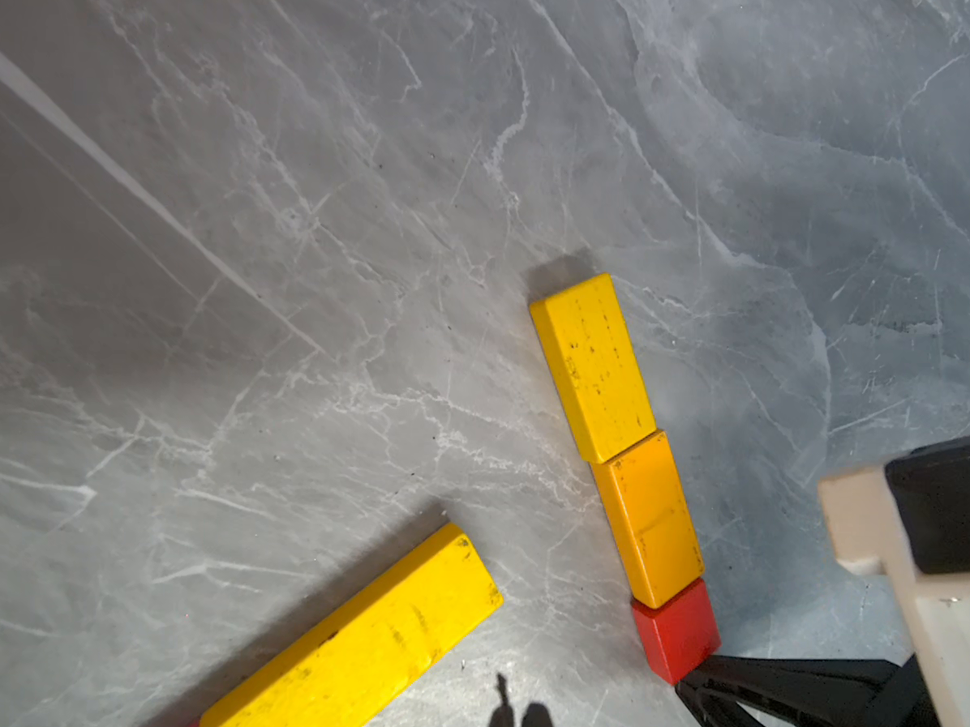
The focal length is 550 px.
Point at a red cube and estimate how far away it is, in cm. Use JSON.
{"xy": [677, 638], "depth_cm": 22.4}
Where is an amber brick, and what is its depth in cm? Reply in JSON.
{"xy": [655, 520], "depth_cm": 21.2}
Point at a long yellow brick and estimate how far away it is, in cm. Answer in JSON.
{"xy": [353, 672], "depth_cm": 16.7}
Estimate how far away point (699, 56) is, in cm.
22.4
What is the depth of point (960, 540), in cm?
14.7
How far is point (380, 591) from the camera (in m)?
0.172
